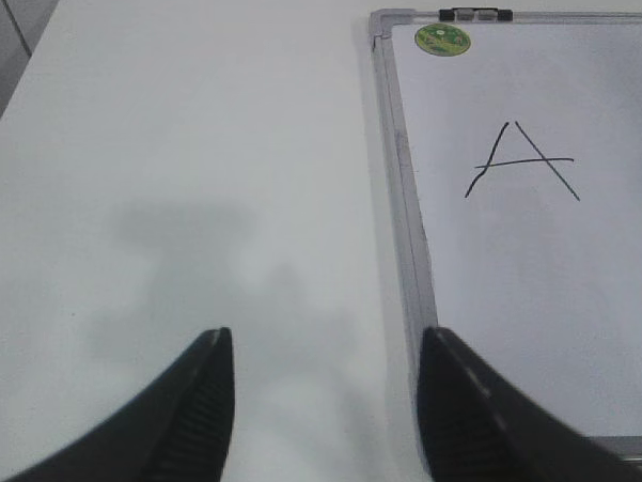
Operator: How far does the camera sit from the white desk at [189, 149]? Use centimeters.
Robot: 45.7 centimeters
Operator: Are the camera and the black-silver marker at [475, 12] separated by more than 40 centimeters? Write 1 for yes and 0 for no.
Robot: 1
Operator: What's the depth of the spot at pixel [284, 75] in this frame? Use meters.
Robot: 0.523 meters
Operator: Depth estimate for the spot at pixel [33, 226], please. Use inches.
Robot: 15.9 inches
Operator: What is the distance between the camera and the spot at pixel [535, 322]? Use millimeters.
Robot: 365 millimeters
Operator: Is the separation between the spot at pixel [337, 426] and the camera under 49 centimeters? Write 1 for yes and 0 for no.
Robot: 1
